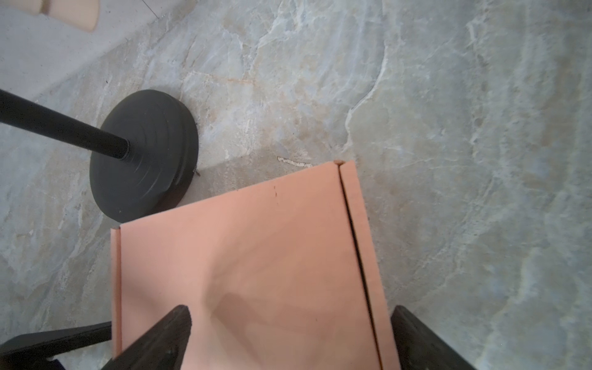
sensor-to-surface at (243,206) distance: 4.2 inches
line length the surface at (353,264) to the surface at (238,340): 2.5 inches
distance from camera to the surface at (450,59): 4.9 inches
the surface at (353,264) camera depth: 3.4 inches
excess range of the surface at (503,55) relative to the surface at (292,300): 1.0 inches
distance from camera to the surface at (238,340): 3.9 inches
